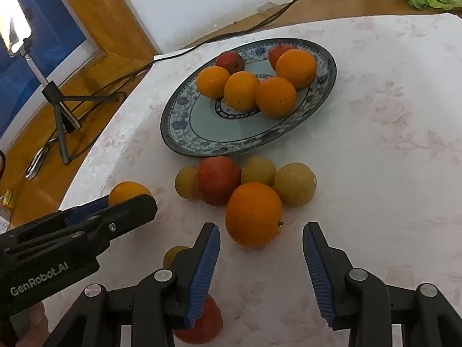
Q: Planning a pinch grasp: is the red fruit at pixel 219,174 narrower than the 6 centimeters finger gap?
A: yes
Q: Please identify which of the red apple at pixel 232,61 and the red fruit at pixel 219,174 is nearest the camera.
A: the red fruit
Q: hey which is further back, the orange at pixel 296,65 or the blue patterned plate at pixel 199,126
A: the blue patterned plate
